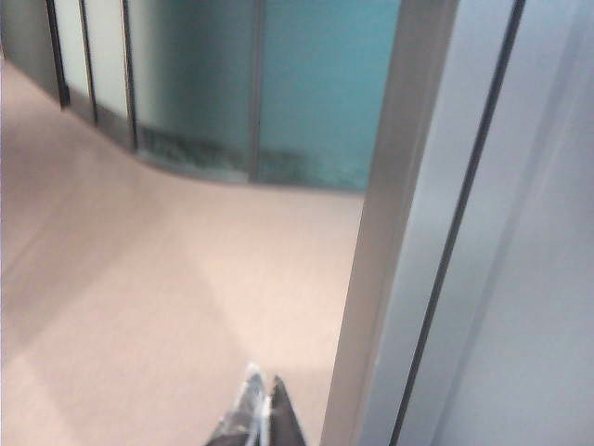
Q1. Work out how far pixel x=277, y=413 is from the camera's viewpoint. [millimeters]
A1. I'd say 82 mm.

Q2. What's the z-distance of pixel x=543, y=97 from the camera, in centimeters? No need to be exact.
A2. Close to 19 cm.

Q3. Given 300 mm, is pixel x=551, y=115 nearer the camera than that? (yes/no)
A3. yes

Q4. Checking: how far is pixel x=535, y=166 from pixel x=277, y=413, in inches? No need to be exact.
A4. I'd say 7 in.

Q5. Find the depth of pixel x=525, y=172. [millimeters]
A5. It's roughly 206 mm from the lens.

